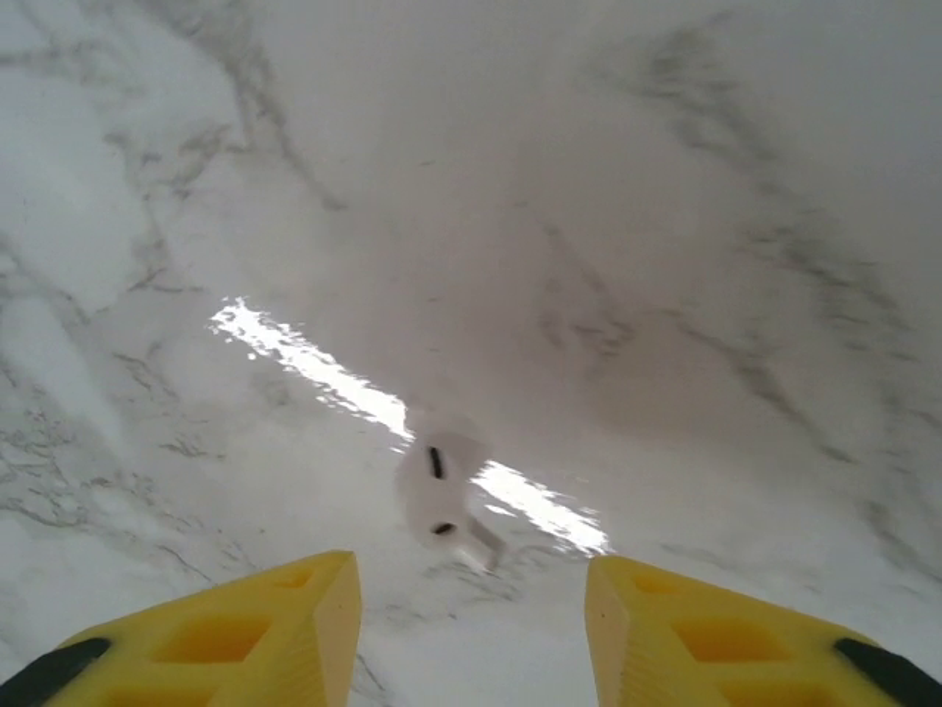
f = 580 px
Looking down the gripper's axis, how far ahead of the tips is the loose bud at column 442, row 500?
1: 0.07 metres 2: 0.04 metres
2: 0.04 metres
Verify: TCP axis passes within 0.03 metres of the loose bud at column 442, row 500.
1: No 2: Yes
2: Yes
